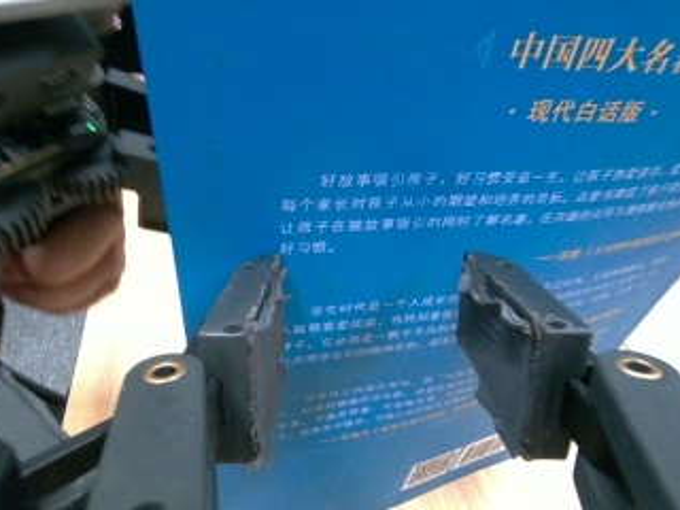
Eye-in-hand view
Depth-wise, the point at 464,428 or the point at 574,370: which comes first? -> The point at 574,370.
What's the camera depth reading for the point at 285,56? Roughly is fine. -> 73 millimeters.
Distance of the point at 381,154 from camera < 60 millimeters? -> No.
